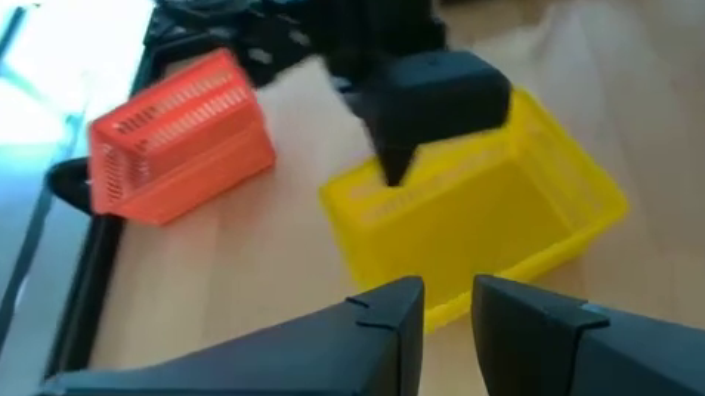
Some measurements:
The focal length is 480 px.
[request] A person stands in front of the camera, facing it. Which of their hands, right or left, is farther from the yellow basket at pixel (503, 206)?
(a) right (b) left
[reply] (a) right
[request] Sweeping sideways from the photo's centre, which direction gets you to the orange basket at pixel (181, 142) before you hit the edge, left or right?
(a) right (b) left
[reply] (b) left
